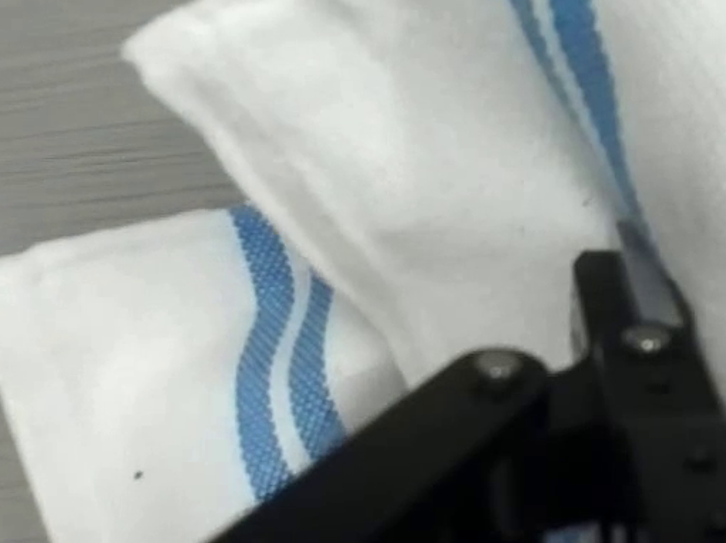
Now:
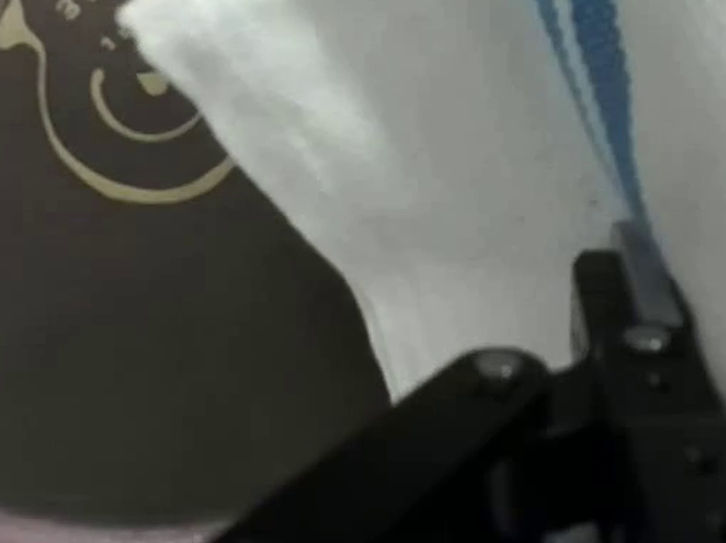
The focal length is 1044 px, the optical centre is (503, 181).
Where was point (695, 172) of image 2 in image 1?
moved
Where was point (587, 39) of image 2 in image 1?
moved
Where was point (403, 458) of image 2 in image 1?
on the gripper
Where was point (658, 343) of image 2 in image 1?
on the gripper
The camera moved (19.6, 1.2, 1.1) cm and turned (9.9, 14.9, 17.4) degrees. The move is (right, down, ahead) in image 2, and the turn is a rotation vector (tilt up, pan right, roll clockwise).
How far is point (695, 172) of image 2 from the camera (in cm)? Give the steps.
In image 1: it moved, so can't triangulate
Depth by eye ≈ 13.4 cm
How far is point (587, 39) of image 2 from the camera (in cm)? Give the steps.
In image 1: it moved, so can't triangulate
Depth by eye ≈ 14.8 cm
